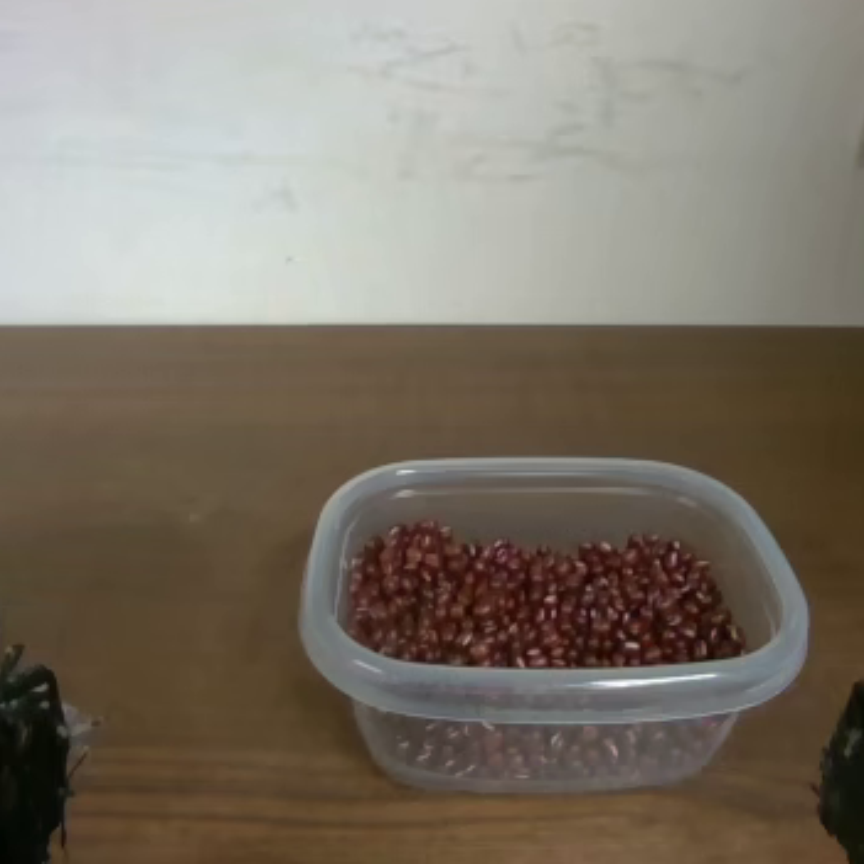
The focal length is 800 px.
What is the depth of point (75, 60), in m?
0.527
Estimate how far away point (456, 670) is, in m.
0.227
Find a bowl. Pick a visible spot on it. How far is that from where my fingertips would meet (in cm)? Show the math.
Where the fingertips would meet: at (456, 712), depth ≈ 9.5 cm
Bowl: at (643, 717), depth ≈ 22.6 cm
Forward = object depth - fingertip depth = 22.6 - 9.5 = 13.1 cm
Right of the fingertips ≈ 5.3 cm
Down from the fingertips ≈ 5.0 cm
Total distance = √(forward² + right² + down²) = √(13.1² + 5.3² + 5.0²) = 15.0 cm
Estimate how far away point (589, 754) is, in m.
0.256
